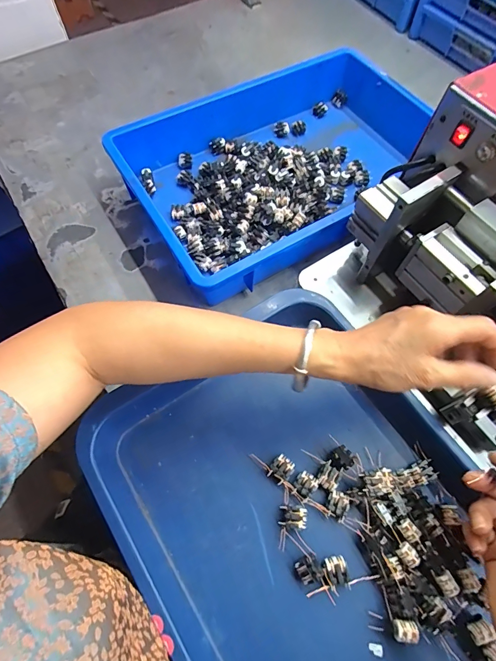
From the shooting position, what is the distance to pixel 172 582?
31.1 centimetres

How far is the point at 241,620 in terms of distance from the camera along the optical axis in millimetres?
307

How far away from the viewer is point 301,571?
12.29 inches

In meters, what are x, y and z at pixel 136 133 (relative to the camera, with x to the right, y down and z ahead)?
(-0.155, -0.274, 0.509)

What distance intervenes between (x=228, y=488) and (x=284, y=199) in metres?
0.36

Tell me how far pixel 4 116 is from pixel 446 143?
2.325ft

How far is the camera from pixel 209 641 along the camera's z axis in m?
0.30

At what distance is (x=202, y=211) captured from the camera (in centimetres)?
50.1

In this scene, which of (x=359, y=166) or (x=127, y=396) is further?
(x=359, y=166)

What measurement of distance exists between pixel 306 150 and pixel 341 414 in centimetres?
42.0

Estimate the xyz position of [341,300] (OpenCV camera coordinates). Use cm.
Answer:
(11.1, -3.6, 43.7)

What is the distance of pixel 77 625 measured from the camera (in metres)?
0.19

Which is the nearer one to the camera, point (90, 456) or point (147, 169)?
point (90, 456)

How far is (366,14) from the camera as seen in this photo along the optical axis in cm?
74.8

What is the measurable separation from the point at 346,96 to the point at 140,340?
0.59 metres

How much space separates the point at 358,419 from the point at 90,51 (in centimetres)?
83.0

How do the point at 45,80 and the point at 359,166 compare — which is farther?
the point at 45,80

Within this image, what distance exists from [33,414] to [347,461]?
26.5cm

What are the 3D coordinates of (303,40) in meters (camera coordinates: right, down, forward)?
(0.106, -0.553, 0.699)

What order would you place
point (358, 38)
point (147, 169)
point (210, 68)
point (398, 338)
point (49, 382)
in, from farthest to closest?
point (358, 38), point (210, 68), point (147, 169), point (398, 338), point (49, 382)

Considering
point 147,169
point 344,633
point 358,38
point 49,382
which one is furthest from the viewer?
point 358,38

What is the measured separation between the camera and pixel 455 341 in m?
0.27

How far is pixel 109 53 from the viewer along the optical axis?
0.70m
